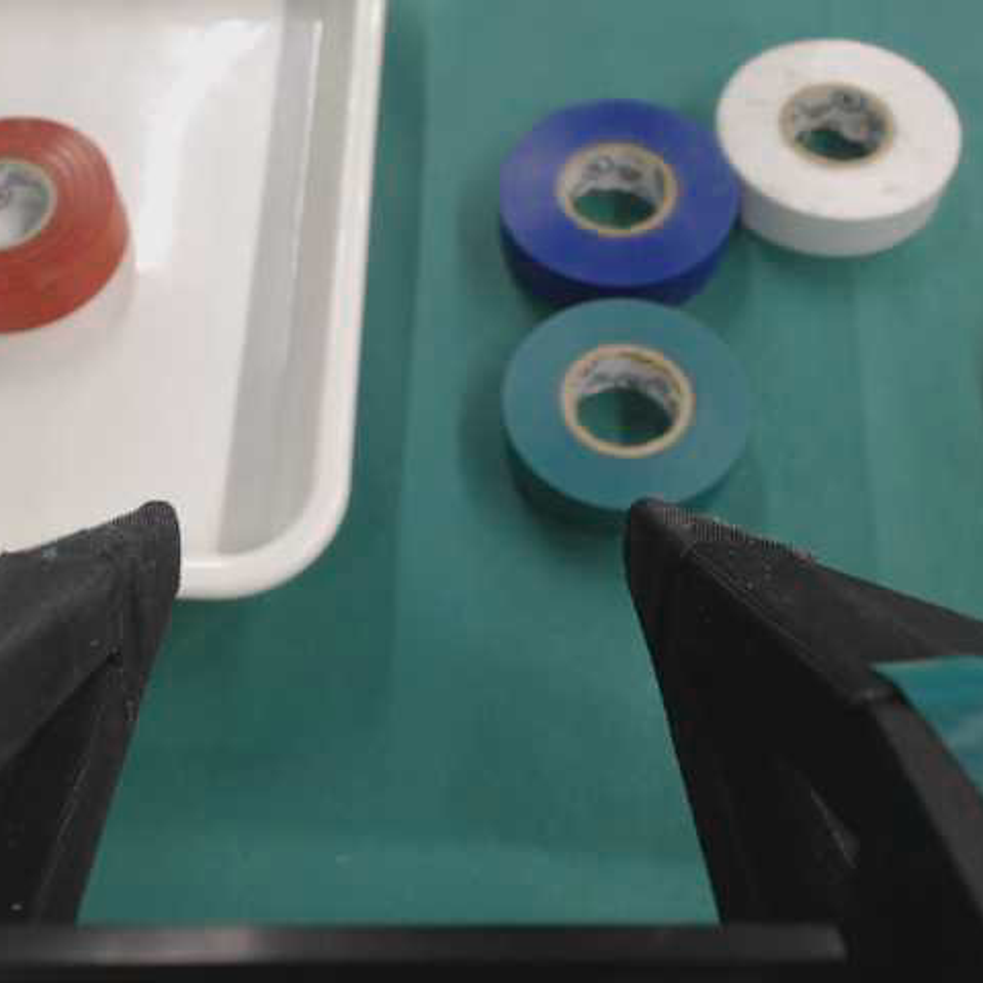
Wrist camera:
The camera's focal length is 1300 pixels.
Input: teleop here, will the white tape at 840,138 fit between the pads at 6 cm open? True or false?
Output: false
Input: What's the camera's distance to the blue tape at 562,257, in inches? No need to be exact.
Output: Maybe 16 in.
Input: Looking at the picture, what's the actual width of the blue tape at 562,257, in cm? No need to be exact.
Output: It's about 7 cm across.
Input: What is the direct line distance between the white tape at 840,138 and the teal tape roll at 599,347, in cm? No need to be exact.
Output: It comes to 13 cm.
